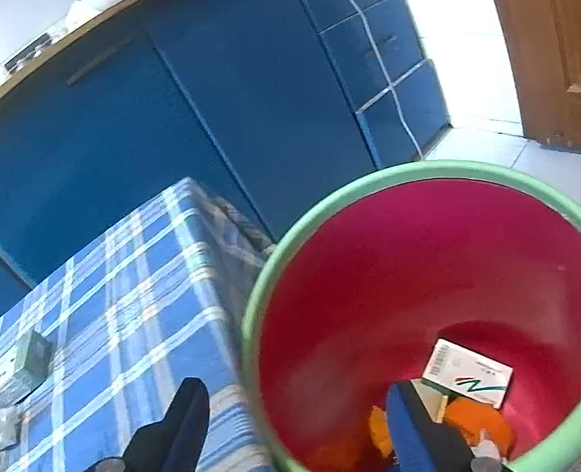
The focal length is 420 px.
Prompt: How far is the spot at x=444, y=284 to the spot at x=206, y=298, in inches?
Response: 8.3in.

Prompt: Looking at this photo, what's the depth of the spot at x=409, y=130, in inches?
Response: 47.5in.

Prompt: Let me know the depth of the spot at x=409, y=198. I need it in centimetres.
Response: 31.1cm.

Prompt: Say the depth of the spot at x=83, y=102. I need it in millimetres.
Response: 654mm.

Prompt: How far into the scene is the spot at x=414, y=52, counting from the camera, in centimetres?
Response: 116.1cm.

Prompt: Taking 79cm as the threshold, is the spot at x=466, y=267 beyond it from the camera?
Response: No.

